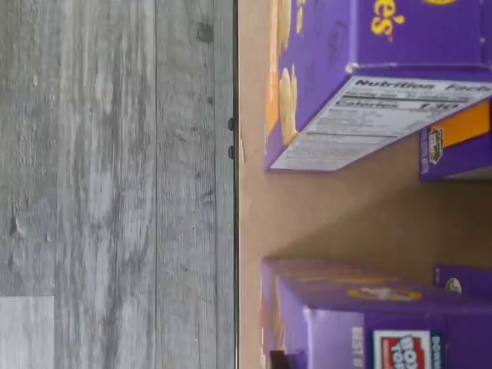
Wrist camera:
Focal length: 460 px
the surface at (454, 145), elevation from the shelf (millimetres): 49
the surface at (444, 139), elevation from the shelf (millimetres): 38
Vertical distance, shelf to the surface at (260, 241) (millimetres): 0
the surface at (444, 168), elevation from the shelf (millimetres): 36
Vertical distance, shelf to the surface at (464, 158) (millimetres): 57
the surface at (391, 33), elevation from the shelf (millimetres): 202
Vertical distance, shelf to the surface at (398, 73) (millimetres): 199
